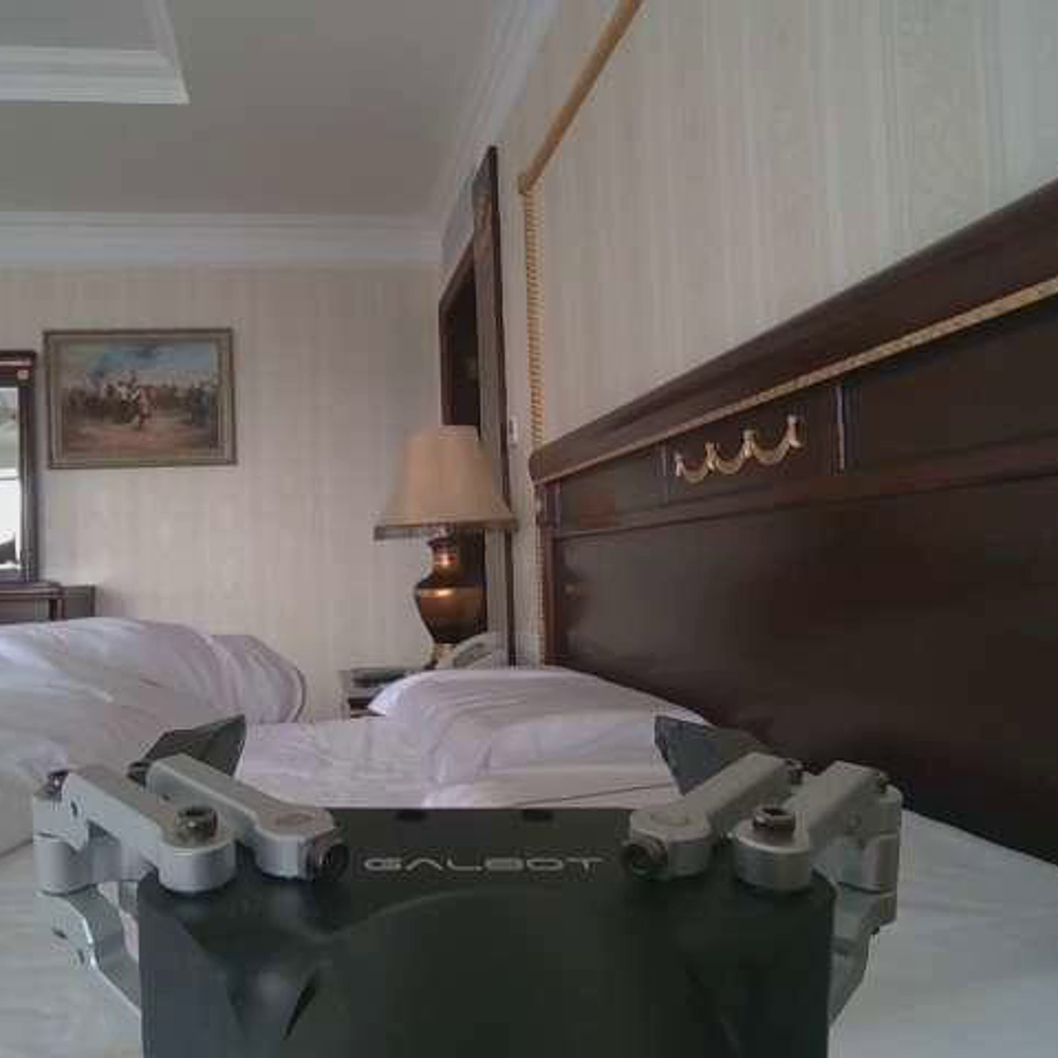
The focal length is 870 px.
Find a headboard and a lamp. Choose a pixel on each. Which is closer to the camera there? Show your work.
Headboard: pixel (845, 541), depth ≈ 97.1 cm
Lamp: pixel (448, 494), depth ≈ 247.5 cm
Compare the depths: 97.1 < 247.5
Closer: headboard
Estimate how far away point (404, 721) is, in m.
1.711
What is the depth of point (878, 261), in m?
0.954
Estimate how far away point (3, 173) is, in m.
3.300
